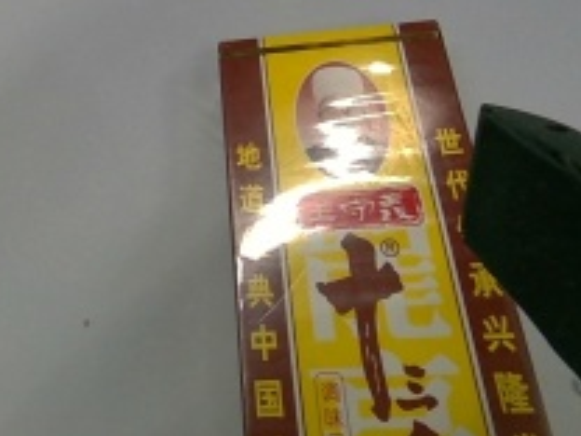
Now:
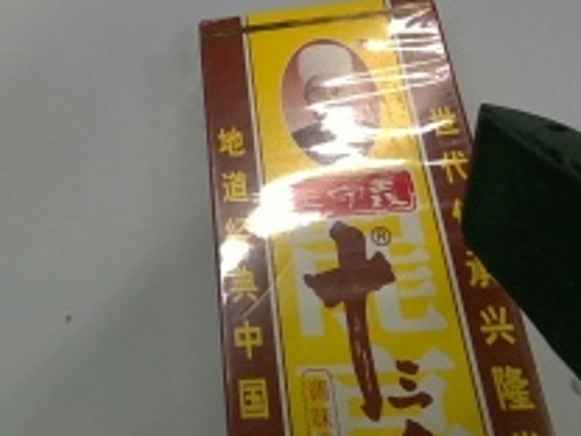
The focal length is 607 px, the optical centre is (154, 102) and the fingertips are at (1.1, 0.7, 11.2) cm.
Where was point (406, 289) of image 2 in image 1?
[413, 297]
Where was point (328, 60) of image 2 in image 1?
[340, 81]
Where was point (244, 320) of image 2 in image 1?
[260, 324]
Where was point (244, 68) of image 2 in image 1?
[261, 87]
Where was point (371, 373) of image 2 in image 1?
[380, 376]
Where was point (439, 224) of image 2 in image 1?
[445, 238]
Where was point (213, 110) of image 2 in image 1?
[231, 126]
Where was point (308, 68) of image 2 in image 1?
[321, 89]
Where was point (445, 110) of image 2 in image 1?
[450, 131]
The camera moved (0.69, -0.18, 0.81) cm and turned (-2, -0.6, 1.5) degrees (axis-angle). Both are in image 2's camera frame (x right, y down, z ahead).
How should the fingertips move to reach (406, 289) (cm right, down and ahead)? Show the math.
Same point in image 1: (413, 297)
Lens distortion: small
Corrected for the turn = (413, 297) rotated by (2, 0.6, -1.5) degrees = (423, 268)
Disparity in y = 268 - 289 = -21 px
Pixels from centre = 268 - 102 = 166 px
Depth = (focal length · move down - pixels from centre · move ahead) / disparity = (607 · (-0.18) - 166 · 0.81) / (-21) = (-109.26 - 134.46) / (-21) = -243.72 / (-21) = 11.6 cm
Right of the camera = (x - centre x) · depth / focal length = (406 - 154) · 11.6 / 607 = 4.8 cm
Down from the camera = (y - centre y) · depth / focal length = (289 - 102) · 11.6 / 607 = 3.6 cm
From the fingertips = (right, down, depth) - fingertips = (4.8, 3.6, 11.6) - (1.1, 0.7, 11.2) = (3.7, 2.9, 0.4) cm
Between the fingers? no
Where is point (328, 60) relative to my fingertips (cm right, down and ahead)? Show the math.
Same point in image 1: (340, 81)
Lens distortion: small
Corrected for the turn = (340, 81) rotated by (2, 0.6, -1.5) degrees = (346, 55)
Disparity in x = 346 - 328 = 18 px
Pixels from centre = 346 - 154 = 192 px
Depth = (focal length · move right - pixels from centre · move ahead) / disparity = (607 · 0.69 - 192 · 0.81) / 18 = (418.83 - 155.52) / 18 = 263.31 / 18 = 14.6 cm
Right of the camera = (x - centre x) · depth / focal length = (328 - 154) · 14.6 / 607 = 4.2 cm
Down from the camera = (y - centre y) · depth / focal length = (60 - 102) · 14.6 / 607 = -1.0 cm
From the fingertips = (right, down, depth) - fingertips = (4.2, -1.0, 14.6) - (1.1, 0.7, 11.2) = (3.1, -1.7, 3.4) cm
Between the fingers? no
